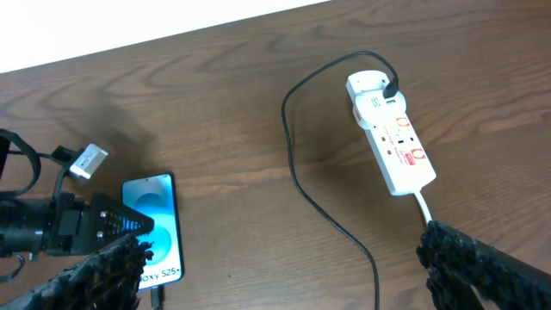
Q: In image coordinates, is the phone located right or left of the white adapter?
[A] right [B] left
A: B
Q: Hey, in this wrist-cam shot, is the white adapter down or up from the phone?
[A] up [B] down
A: A
